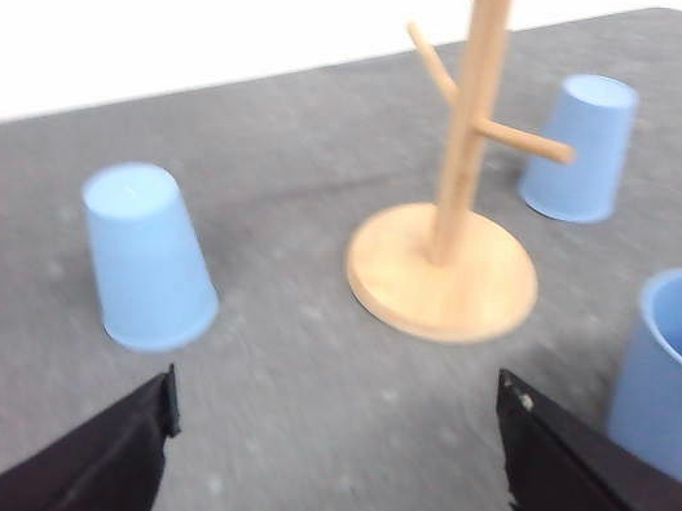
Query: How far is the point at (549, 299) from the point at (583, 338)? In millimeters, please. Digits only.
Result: 41
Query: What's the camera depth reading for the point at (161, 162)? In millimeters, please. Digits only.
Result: 595
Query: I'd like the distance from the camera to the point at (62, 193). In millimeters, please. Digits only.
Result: 551
